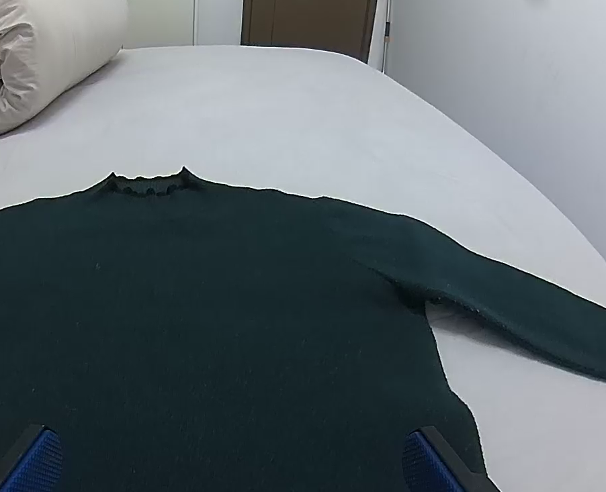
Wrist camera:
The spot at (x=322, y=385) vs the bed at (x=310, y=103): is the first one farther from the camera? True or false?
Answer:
False
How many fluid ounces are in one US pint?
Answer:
16 US fluid ounces
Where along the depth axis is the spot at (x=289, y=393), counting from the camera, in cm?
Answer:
Around 29.9 centimetres
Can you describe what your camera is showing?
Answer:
A dark green long-sleeved top is spread out on a white surface that looks like a bed, with a rolled pale bundle at the upper left and two blue-and-black gripper tips at the bottom edge.
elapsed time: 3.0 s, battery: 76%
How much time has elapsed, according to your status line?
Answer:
3.0 seconds have elapsed.
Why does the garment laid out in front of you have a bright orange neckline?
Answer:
Its neckline isn't orange; it is dark green like the rest of the garment.
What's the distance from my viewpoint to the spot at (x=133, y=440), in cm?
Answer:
Around 23.9 centimetres
